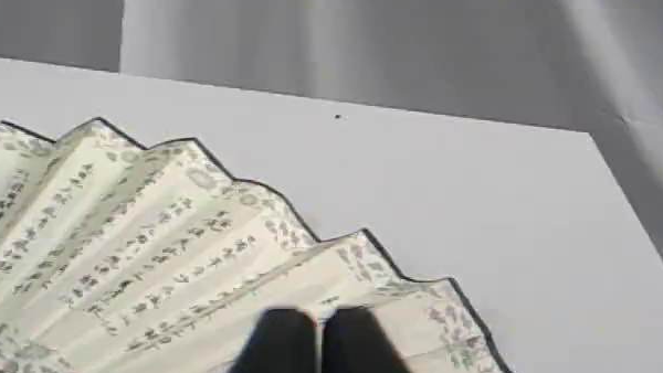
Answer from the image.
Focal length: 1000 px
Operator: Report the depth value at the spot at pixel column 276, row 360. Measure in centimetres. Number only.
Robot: 10.0
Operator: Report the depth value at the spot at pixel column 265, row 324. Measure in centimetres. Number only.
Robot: 11.0
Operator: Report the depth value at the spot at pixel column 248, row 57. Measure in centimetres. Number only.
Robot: 144.1
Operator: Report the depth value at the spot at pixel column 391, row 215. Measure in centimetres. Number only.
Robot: 57.0
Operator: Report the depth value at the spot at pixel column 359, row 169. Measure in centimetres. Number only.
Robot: 61.6
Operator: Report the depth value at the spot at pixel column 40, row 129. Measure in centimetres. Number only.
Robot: 59.6
